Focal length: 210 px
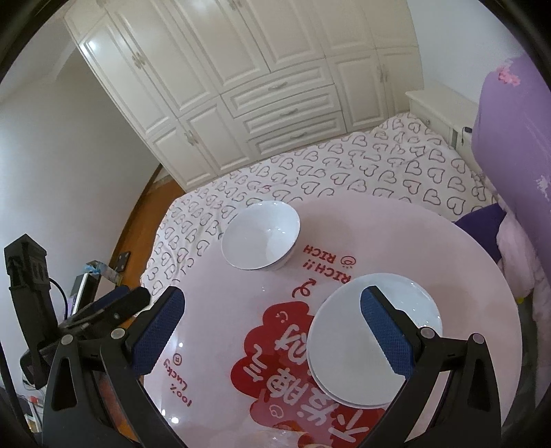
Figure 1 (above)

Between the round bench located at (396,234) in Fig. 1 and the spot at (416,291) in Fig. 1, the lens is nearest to the spot at (416,291) in Fig. 1.
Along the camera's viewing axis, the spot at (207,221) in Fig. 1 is 116cm out.
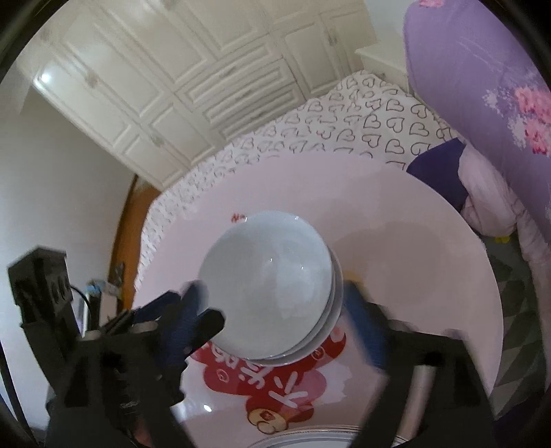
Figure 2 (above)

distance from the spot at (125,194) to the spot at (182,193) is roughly 194cm
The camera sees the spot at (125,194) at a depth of 249cm.
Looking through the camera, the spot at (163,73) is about 104cm away.
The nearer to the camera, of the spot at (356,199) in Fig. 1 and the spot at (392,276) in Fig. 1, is the spot at (392,276) in Fig. 1.
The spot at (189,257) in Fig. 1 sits 104cm from the camera.
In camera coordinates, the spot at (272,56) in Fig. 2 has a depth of 110cm.
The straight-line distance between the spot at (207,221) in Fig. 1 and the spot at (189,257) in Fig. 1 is 23cm.
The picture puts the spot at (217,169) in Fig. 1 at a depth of 177cm.
